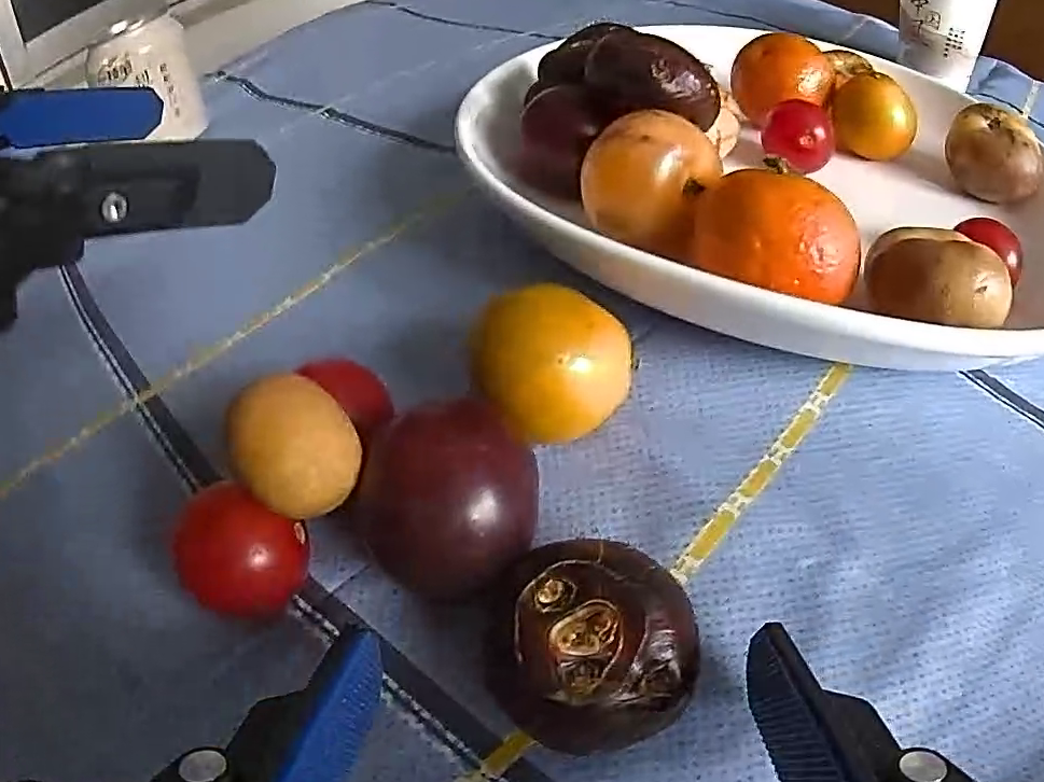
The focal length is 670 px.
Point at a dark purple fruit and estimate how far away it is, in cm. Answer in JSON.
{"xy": [595, 642], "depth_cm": 11.1}
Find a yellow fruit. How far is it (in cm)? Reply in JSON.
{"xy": [553, 360], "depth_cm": 14.1}
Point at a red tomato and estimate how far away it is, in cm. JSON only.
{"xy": [241, 559], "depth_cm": 12.1}
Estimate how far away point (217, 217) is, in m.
0.12
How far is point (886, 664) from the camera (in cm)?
12.5
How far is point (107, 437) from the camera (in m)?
0.17
